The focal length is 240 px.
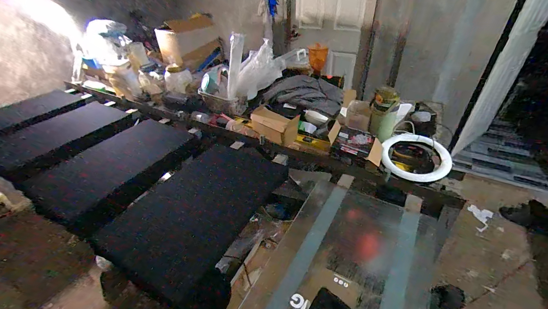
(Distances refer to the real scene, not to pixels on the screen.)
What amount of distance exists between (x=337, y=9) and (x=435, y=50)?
0.88m

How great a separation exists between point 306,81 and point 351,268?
2.923ft

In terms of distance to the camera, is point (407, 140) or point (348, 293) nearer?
point (348, 293)

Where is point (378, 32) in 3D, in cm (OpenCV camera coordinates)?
(88.2, -102.5, 204.4)

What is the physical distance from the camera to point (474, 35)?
164.4 centimetres

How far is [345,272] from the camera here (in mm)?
674

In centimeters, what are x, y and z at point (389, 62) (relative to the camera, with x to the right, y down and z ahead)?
(99.6, -78.9, 209.4)

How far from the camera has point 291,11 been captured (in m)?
2.38

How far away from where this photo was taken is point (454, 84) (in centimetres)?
183.4

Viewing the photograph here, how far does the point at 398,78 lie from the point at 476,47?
0.54 meters

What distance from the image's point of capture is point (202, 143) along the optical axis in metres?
1.22

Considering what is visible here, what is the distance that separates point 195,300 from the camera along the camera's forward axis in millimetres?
789

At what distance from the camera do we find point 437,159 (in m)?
0.92

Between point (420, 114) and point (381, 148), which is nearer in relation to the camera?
point (381, 148)

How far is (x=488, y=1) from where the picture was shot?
5.024ft

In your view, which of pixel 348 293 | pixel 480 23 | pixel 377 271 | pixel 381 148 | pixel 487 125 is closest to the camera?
pixel 348 293

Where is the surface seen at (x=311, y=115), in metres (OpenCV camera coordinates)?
(0.183, -0.194, 1.199)

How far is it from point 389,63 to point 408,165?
4.819 feet

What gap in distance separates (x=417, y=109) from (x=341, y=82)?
397 millimetres

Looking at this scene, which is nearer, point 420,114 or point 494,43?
point 420,114

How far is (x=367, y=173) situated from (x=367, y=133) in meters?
0.16

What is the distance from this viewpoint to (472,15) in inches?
63.38

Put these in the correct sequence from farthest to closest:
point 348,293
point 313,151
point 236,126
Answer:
1. point 236,126
2. point 313,151
3. point 348,293
